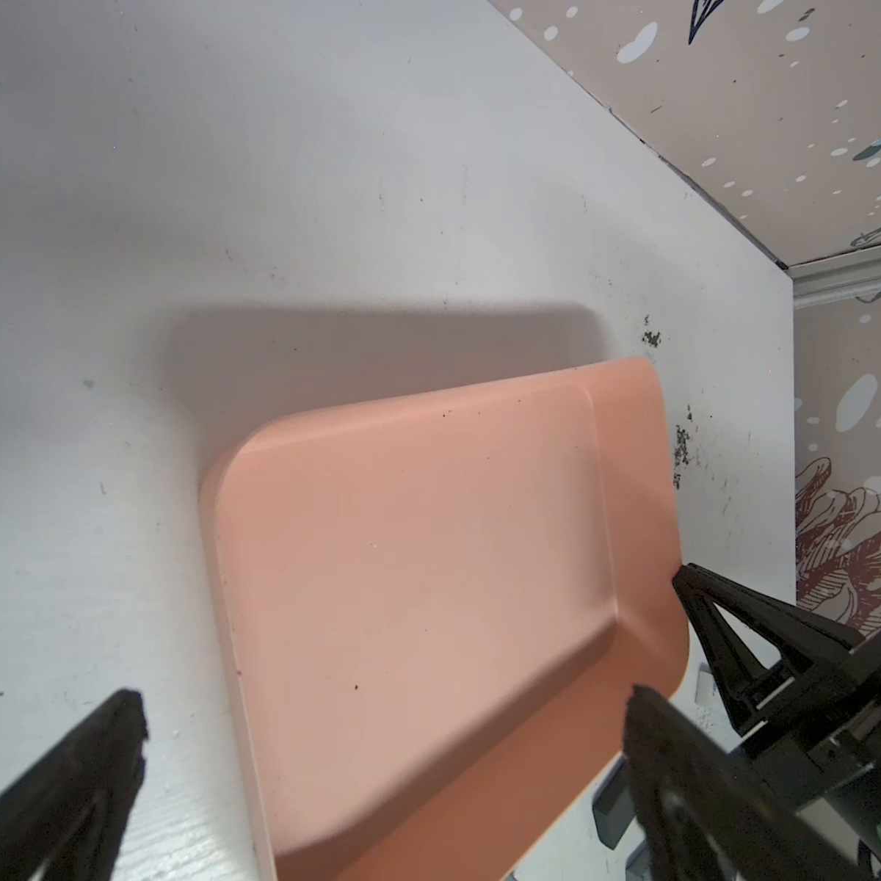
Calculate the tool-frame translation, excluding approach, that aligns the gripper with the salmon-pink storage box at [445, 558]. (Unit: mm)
Move 31 millimeters to the right and 72 millimeters down.
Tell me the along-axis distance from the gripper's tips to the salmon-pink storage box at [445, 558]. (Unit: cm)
Around 12.6 centimeters to go.
